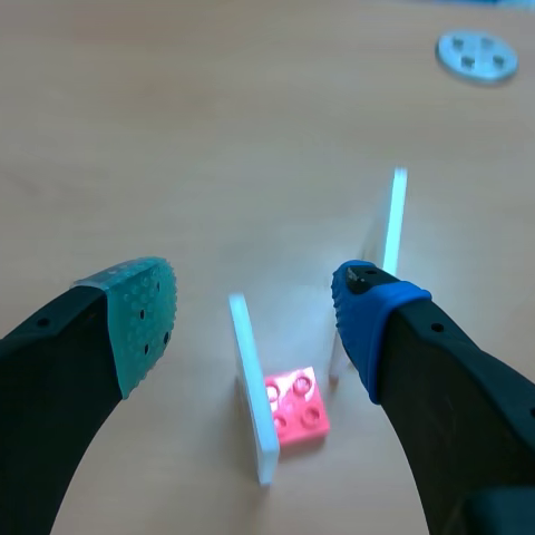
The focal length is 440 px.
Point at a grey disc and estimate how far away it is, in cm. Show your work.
Location: (477, 52)
Edge pixels: (437, 45), (518, 67)
Size in pixels = sqrt((518 - 437)^2 + (67 - 45)^2) = 84 px
Real size: about 8.3 cm
Depth = focal length * real size / size in pixels = 440 * 8.3 / 84 = 43.5 cm
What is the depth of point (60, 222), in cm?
28.6
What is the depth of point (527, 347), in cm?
27.1
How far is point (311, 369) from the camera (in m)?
0.232
